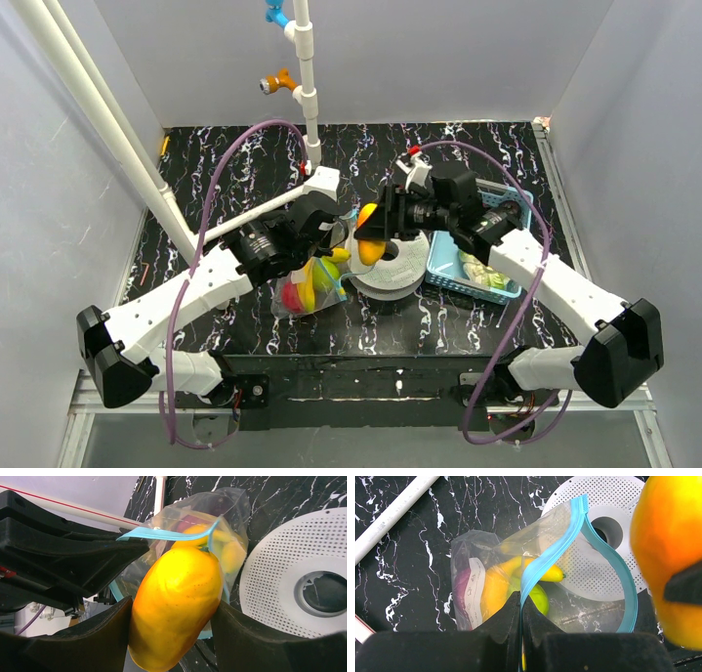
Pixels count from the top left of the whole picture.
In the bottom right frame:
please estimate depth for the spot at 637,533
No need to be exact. I'd say 12 centimeters.
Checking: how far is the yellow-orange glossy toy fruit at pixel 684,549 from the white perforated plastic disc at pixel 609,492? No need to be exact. Around 23 centimeters, point to point.
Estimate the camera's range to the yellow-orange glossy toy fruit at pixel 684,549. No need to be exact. About 10 centimeters.
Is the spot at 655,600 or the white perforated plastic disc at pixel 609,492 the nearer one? The spot at 655,600, I think.
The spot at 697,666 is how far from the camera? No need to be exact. It's about 36 centimeters away.
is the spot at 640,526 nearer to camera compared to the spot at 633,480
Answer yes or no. yes
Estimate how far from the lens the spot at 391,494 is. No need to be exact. The spot at 391,494 sits about 37 centimeters away.
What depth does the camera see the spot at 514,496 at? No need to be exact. Around 37 centimeters.
